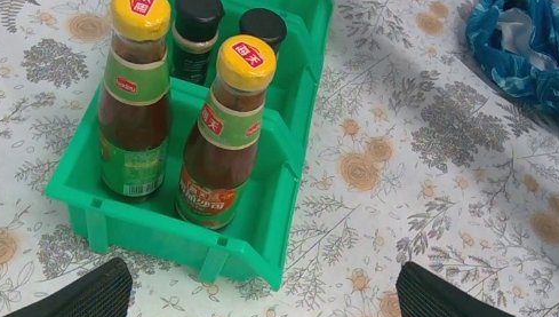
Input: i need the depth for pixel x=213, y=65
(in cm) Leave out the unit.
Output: 51.2
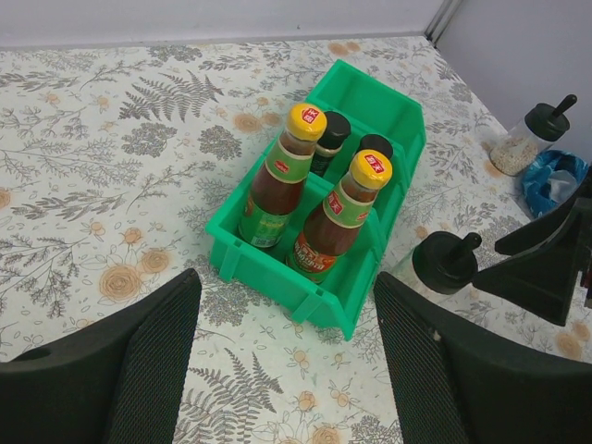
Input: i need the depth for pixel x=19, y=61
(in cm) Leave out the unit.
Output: 51.6
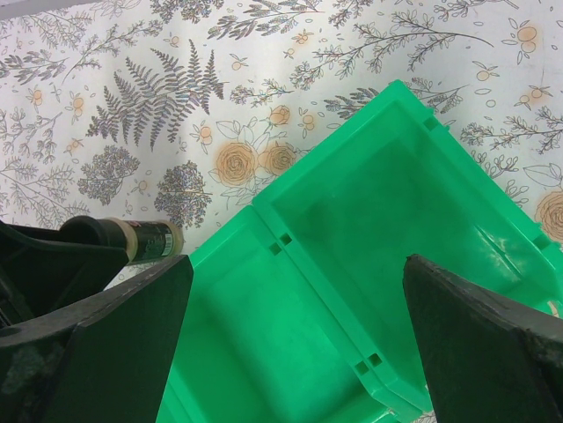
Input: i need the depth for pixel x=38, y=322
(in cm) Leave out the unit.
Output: 8.6
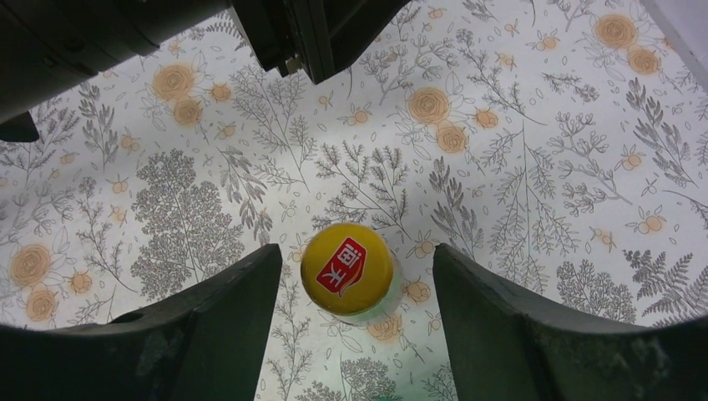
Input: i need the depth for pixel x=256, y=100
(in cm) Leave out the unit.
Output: 36.2
